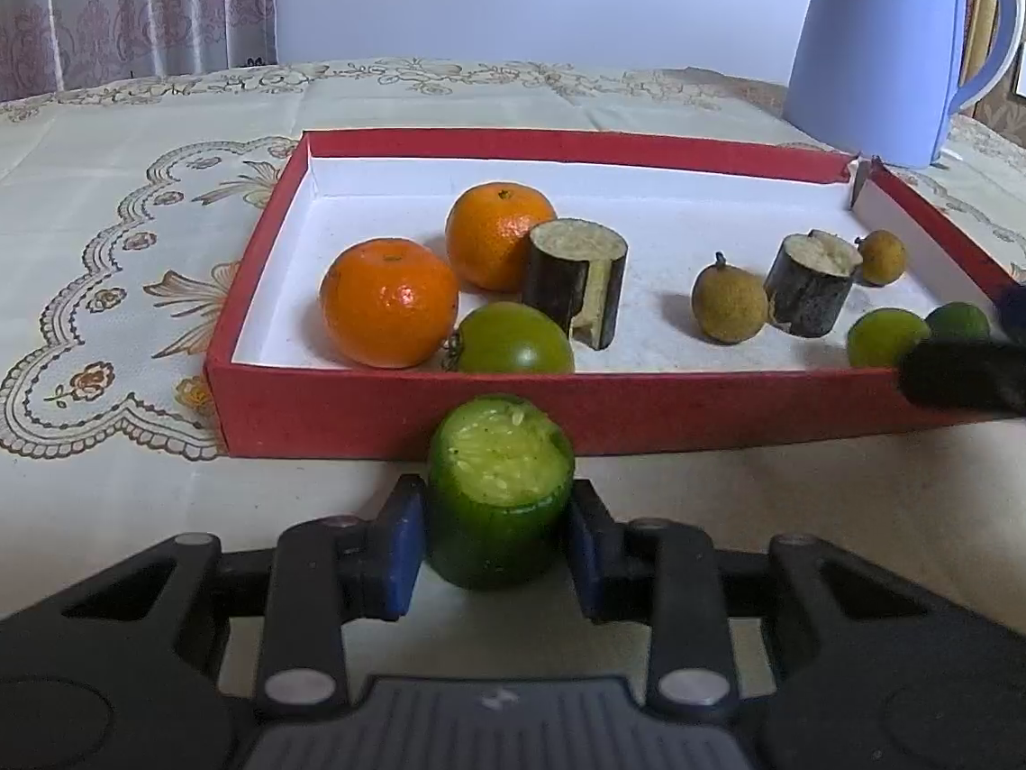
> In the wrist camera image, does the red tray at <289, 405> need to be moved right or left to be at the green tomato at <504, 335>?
right
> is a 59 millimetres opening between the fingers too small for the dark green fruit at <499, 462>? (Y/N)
N
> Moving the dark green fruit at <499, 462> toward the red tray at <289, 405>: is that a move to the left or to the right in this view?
left
